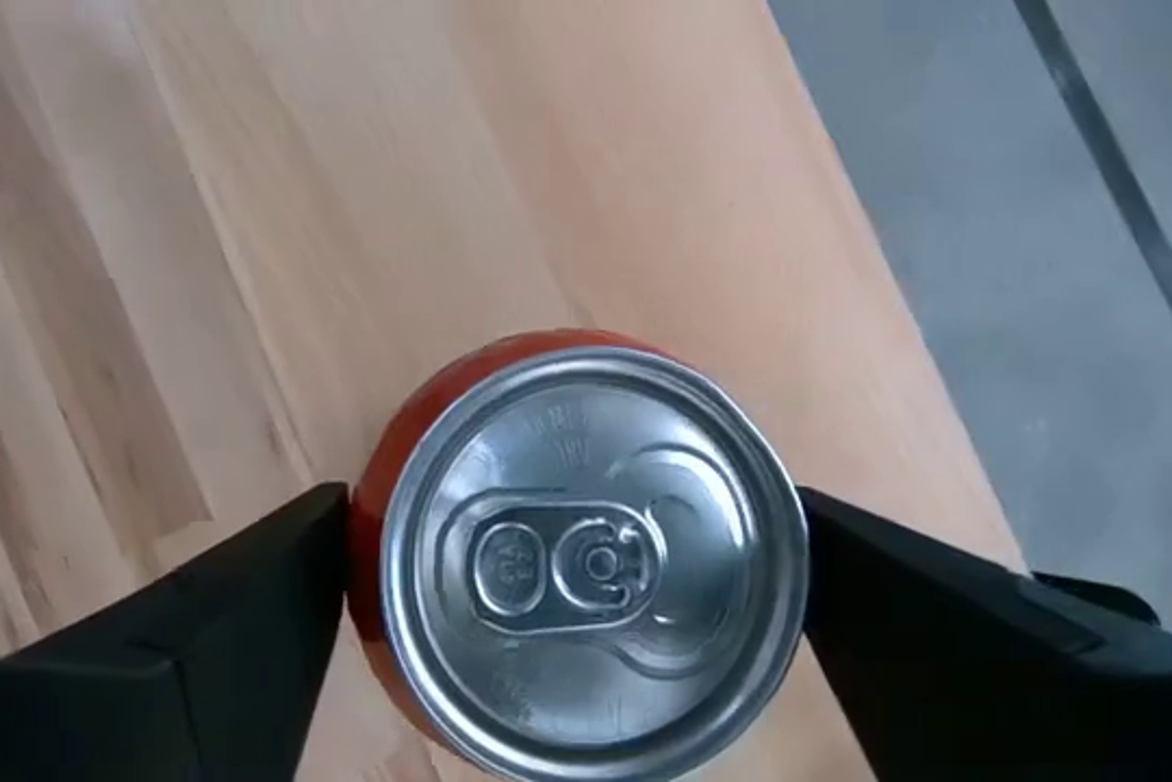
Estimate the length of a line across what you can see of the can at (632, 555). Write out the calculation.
Actual span ≈ 5.9 cm
Endpoints: (352, 555), (806, 555)
Span in the image = 806 - 352 = 454 px
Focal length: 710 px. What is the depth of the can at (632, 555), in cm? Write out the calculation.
Distance from the camera = focal length × actual span / span in the image = 710 × 5.9 / 454 = 9.2 cm
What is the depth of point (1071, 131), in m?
1.409
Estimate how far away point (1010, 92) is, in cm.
139.8
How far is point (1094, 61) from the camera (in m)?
1.429
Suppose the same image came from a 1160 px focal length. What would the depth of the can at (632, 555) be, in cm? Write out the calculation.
Distance from the camera = focal length × actual span / span in the image = 1160 × 5.9 / 454 = 15.1 cm
